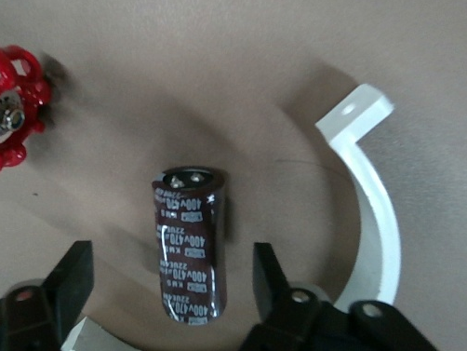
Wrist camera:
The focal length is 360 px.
Q: The white curved bracket: which way does the red-handled brass valve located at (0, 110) have to move to get there, right or left?
A: Right
Q: Look at the capacitor: is the red-handled brass valve to its left or its right in the photo?
A: Left
Q: Picture-wise, does getting the red-handled brass valve to the capacitor require moving it down or up?
A: Down
Q: To get to the capacitor, what vertical direction in the photo does the white curved bracket need to move in?
A: Down
